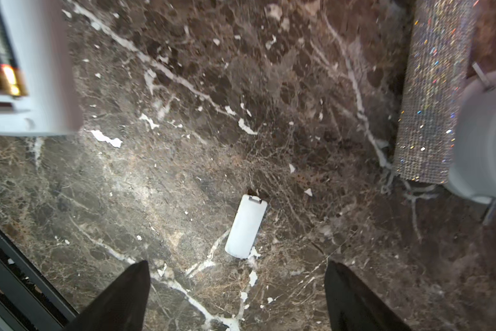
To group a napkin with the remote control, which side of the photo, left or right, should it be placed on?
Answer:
Left.
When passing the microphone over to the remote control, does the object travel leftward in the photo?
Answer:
Yes.
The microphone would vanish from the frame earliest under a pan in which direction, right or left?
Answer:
Left.
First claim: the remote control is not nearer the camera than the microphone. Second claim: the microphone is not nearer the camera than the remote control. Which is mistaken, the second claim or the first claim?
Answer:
The first claim.
